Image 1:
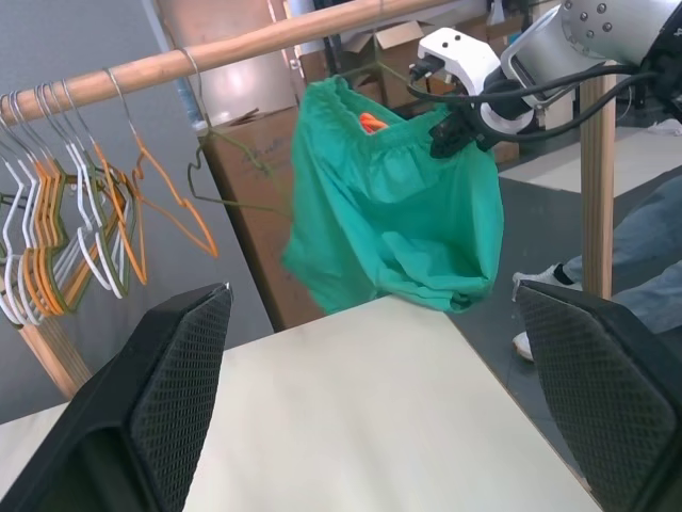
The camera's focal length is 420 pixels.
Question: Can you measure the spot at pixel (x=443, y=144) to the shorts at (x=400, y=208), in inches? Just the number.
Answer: 4.5

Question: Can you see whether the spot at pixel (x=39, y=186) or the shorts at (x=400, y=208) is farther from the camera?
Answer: shorts at (x=400, y=208)

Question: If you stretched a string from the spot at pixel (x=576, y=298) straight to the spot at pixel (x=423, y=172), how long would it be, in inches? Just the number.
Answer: 17.4

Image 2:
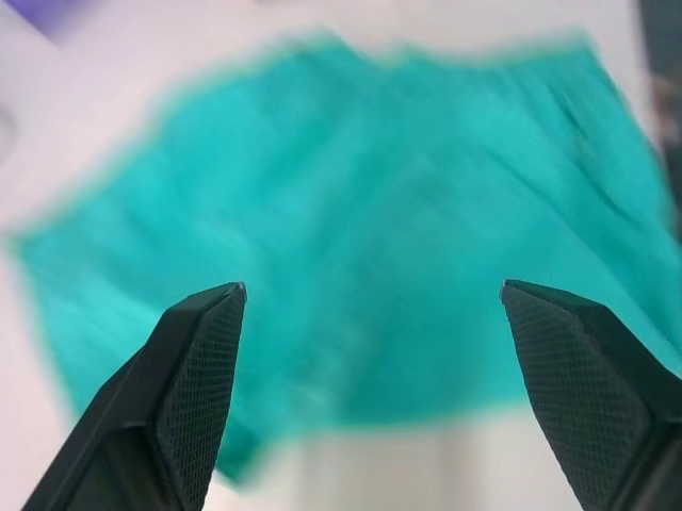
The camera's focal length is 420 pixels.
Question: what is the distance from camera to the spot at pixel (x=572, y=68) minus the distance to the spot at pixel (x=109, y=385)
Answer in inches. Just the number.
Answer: 7.1

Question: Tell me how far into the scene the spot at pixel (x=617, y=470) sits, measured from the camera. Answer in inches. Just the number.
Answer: 2.5

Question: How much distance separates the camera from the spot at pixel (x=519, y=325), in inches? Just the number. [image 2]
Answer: 3.8

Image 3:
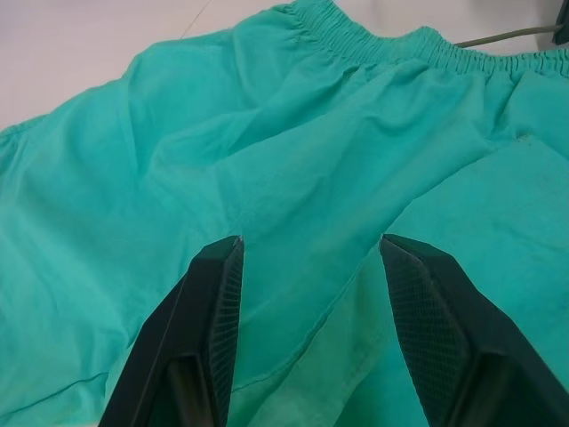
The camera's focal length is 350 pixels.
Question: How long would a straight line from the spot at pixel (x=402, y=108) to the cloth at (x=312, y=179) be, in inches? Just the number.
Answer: 2.5

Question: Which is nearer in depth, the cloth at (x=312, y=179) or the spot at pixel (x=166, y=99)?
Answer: cloth at (x=312, y=179)

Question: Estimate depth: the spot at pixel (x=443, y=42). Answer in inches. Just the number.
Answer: 8.4

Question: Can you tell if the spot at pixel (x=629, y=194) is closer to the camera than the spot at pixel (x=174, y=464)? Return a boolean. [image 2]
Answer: false

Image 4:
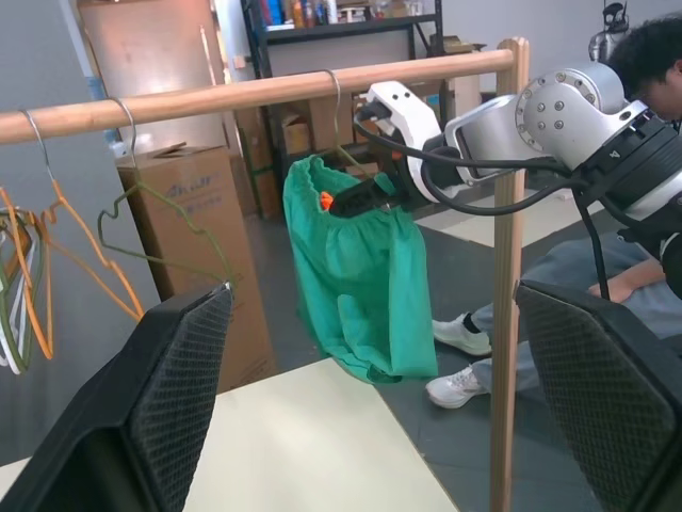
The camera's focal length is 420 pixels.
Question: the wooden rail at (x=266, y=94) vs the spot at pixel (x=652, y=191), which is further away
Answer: wooden rail at (x=266, y=94)

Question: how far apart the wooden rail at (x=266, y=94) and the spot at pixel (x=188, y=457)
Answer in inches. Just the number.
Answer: 13.7

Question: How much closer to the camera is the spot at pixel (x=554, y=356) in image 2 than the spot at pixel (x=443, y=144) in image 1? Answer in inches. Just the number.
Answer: 14.4

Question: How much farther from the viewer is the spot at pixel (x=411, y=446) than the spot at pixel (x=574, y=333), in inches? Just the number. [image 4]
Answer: 13.1

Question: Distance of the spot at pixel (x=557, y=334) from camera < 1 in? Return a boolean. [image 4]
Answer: false

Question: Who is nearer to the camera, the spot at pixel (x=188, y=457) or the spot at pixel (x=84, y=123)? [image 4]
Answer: spot at pixel (x=188, y=457)

